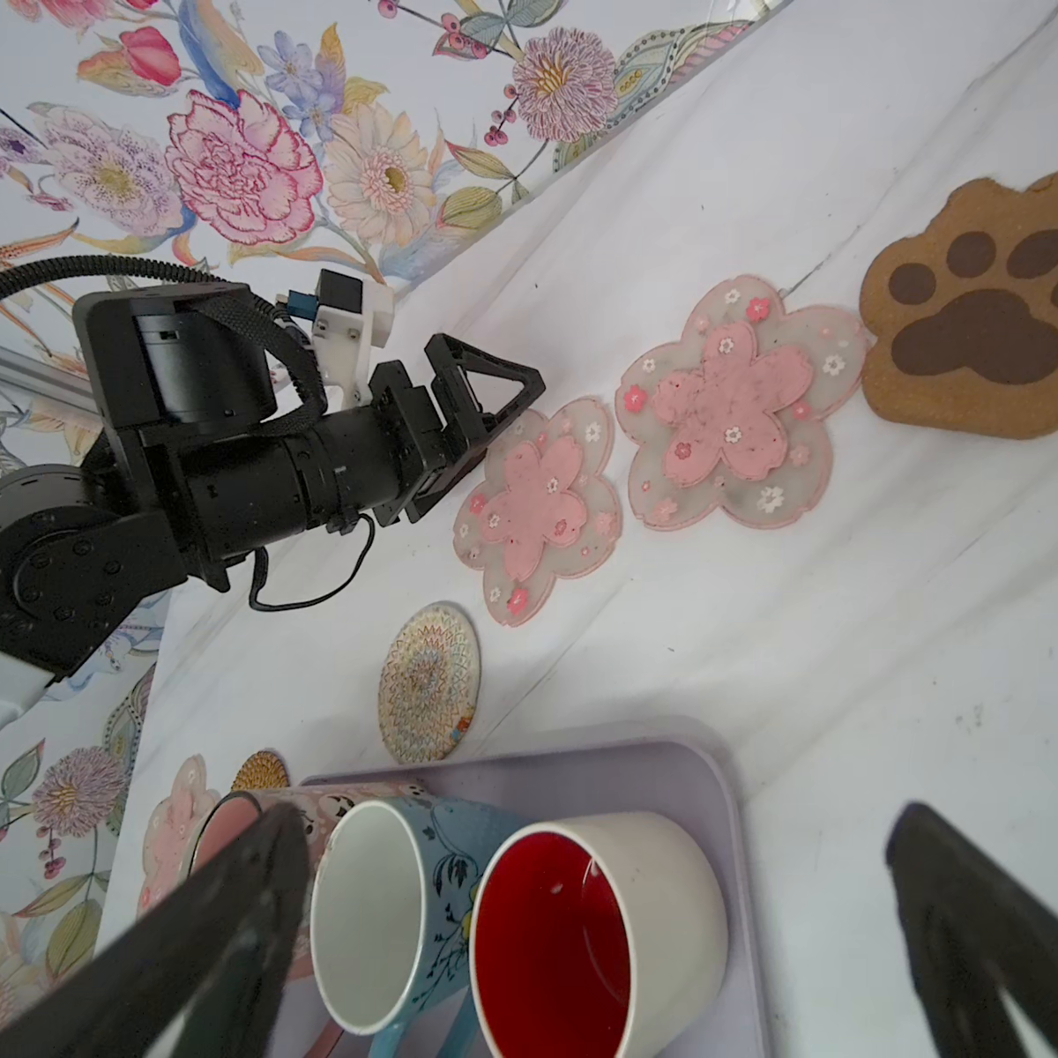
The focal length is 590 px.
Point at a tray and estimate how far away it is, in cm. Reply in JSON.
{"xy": [663, 777], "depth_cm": 29.8}
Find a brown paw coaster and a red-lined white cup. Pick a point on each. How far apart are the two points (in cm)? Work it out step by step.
Brown paw coaster: at (998, 299), depth ≈ 27.0 cm
Red-lined white cup: at (599, 912), depth ≈ 29.1 cm
Difference across the image ≈ 33.1 cm
Depth difference = 29.1 - 27.0 = 2.1 cm
Distance = √(difference across the image² + depth difference²) = √(33.1² + 2.1²) = 33.2 cm
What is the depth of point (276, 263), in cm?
64.4
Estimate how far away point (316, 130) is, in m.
0.524
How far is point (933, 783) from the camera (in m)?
0.238
